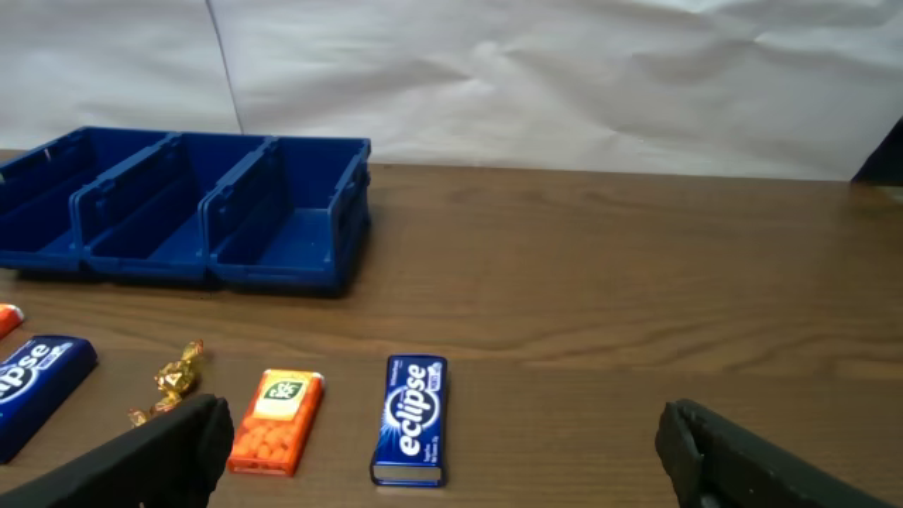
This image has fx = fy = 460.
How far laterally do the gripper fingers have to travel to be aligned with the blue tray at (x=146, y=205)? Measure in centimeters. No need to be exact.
left: 28 cm

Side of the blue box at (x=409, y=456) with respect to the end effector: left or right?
left

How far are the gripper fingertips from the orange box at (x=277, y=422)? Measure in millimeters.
203 mm

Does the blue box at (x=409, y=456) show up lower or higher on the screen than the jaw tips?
lower

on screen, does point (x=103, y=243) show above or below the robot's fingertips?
above

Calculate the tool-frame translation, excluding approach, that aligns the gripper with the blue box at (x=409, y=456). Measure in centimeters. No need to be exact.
left: 2 cm, down: 13 cm

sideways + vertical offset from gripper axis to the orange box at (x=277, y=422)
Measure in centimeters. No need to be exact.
left: 10 cm, down: 13 cm

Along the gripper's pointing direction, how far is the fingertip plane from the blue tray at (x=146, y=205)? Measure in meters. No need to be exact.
0.31 m

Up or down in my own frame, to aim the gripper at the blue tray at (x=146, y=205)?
down

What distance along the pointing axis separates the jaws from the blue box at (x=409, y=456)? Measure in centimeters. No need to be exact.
9 cm

